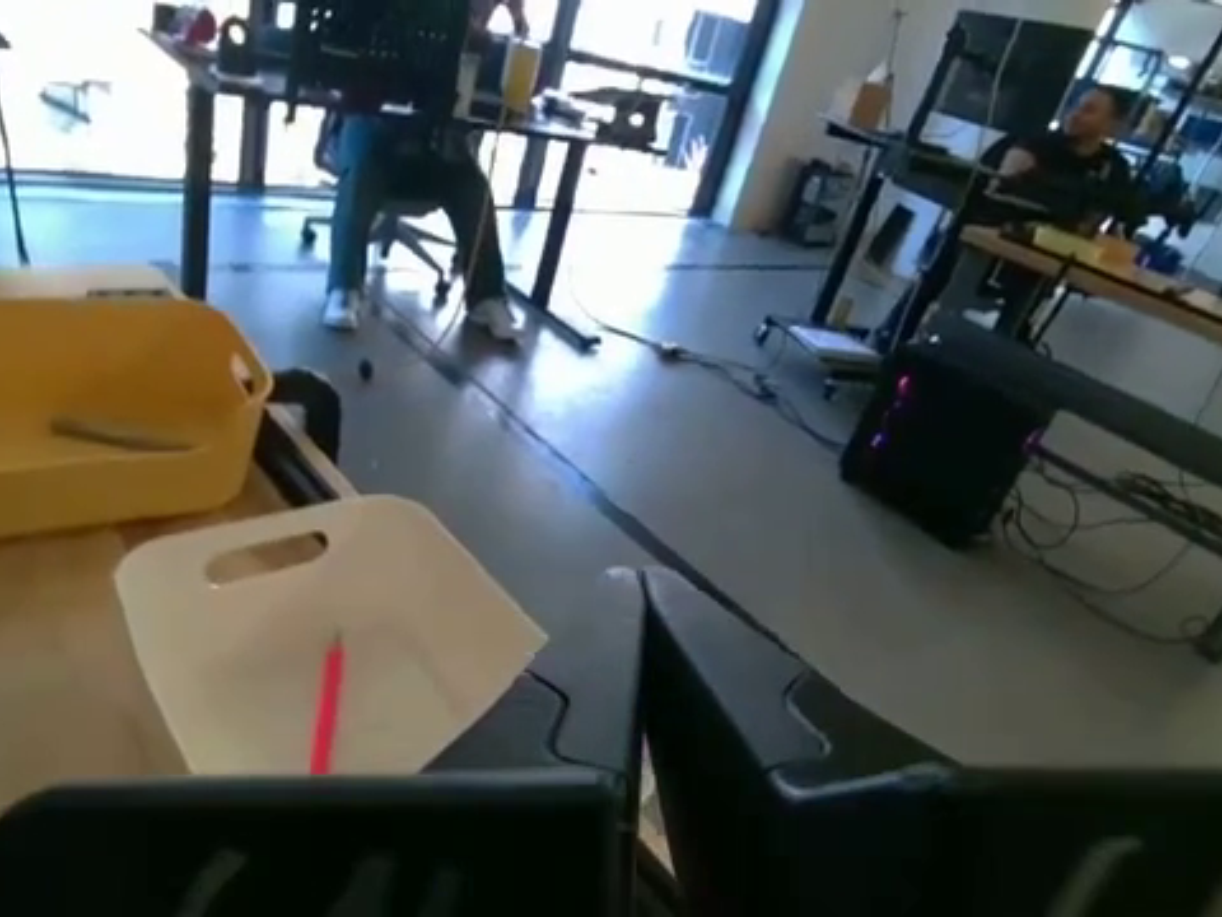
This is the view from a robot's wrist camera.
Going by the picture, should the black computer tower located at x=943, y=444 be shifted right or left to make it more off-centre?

right

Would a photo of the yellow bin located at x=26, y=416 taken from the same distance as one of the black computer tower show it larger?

no

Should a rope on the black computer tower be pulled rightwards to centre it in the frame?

no

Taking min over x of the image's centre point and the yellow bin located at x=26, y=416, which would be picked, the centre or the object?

the object

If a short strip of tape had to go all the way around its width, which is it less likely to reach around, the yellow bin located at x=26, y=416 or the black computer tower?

the black computer tower

